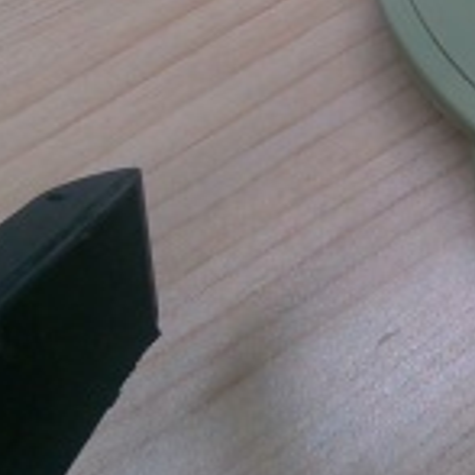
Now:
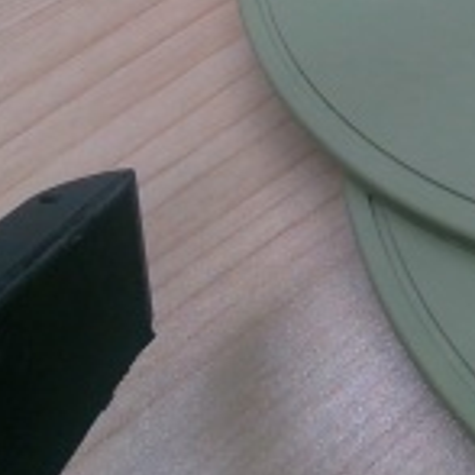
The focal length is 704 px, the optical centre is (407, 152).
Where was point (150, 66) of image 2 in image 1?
[268, 25]
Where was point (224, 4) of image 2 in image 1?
out of view
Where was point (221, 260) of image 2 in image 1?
[344, 219]
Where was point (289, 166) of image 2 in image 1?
[410, 132]
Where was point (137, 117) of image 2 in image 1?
[257, 75]
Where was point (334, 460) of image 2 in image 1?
[460, 420]
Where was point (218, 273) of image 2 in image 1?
[341, 231]
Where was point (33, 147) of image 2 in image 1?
[154, 97]
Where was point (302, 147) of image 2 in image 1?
[423, 113]
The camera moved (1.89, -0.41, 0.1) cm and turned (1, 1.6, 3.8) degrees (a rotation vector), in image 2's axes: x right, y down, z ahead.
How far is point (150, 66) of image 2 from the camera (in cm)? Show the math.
In image 1: (268, 25)
Lens distortion: small
Corrected for the turn = (268, 25) rotated by (-1, -1.6, -3.8) degrees = (240, 47)
Parallax in x = 240 - 150 = 90 px
Pixels from centre = 240 - 407 = -167 px
Depth = (focal length * move right - pixels from centre * move ahead) / parallax = (704 * 1.89 - (-167) * 0.1) / 90 = (1330.56 - (-16.7)) / 90 = 1347.26 / 90 = 15.0 cm
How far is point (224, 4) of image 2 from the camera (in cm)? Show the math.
In image 1: out of view, so can't triangulate
Estimated depth ~ 15.3 cm
